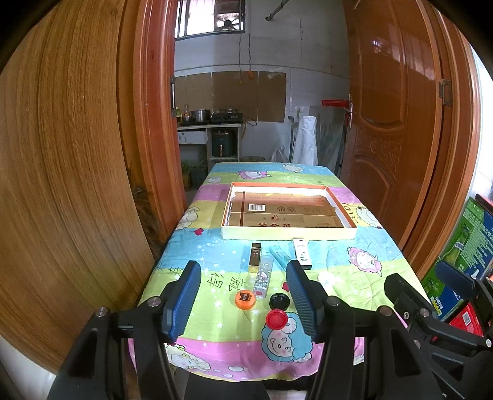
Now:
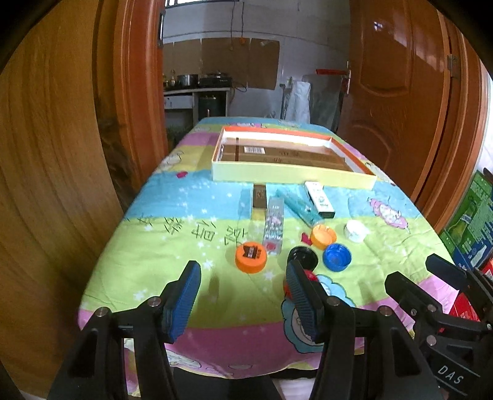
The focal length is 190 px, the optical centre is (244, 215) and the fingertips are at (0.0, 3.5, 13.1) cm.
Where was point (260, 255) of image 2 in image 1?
[250, 299]
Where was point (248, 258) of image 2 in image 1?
[243, 300]
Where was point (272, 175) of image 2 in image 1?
[267, 235]
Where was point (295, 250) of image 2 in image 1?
[275, 295]
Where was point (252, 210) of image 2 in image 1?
[249, 265]
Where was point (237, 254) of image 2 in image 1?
[236, 297]
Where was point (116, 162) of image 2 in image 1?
[147, 224]
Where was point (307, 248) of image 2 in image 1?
[284, 294]
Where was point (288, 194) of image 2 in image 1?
[277, 251]
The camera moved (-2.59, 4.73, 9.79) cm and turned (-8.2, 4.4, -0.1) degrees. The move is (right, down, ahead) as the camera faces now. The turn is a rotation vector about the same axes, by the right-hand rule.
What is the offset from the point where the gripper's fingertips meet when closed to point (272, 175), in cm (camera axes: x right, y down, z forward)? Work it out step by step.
Match in image 1: (267, 235)
Lens distortion: small
Without the rotation = (267, 235) rotated by (8.2, -4.4, 0.1) degrees = (252, 208)
Disparity in y = 208 - 175 = 33 px
Pixels from centre = 208 - 215 = -7 px
Depth = (focal length × move down - pixels from centre × move ahead) / disparity = (190 × 4.73 - (-7) × 9.79) / 33 = (898.7 - (-68.53)) / 33 = 967.23 / 33 = 29.3 cm
Right of the camera ≈ 4.5 cm
Down from the camera ≈ -6.3 cm
From the fingertips = (right, down, depth) - fingertips = (4.5, -6.3, 29.3) - (0.0, 3.5, 13.1) = (4.5, -9.8, 16.2) cm
Would closing now pinch that exact spot? no
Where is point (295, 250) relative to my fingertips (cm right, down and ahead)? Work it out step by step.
Match in image 1: (275, 295)
Lens distortion: small
Without the rotation = (275, 295) rotated by (8.2, -4.4, 0.1) degrees = (259, 264)
Disparity in x = 259 - 295 = -36 px
Pixels from centre = 259 - 244 = 15 px
Depth = (focal length × move right - pixels from centre × move ahead) / disparity = (190 × (-2.59) - 15 × 9.79) / (-36) = (-492.1 - 146.85) / (-36) = -638.95 / (-36) = 17.7 cm
Right of the camera ≈ 5.0 cm
Down from the camera ≈ 3.4 cm
From the fingertips = (right, down, depth) - fingertips = (5.0, 3.4, 17.7) - (0.0, 3.5, 13.1) = (5.0, -0.1, 4.6) cm
Would closing now pinch that exact spot? no
